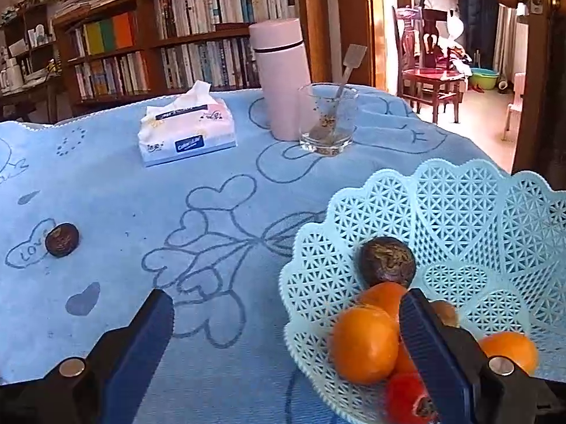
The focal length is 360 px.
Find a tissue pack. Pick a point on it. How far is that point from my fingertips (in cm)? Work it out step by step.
Where the fingertips would meet: at (285, 300), depth ≈ 12.9 cm
Tissue pack: at (194, 125), depth ≈ 44.0 cm
Forward = object depth - fingertip depth = 44.0 - 12.9 = 31.1 cm
Right of the fingertips ≈ -11.2 cm
Down from the fingertips ≈ -13.3 cm
Distance = sqrt(forward^2 + right^2 + down^2) = sqrt(31.1^2 + (-11.2)^2 + (-13.3)^2) = 35.6 cm
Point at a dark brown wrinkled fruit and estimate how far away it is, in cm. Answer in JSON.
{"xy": [385, 260], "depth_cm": 22.4}
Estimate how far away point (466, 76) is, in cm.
277.9
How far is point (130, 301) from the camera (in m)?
0.251
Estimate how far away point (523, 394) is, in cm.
5.8
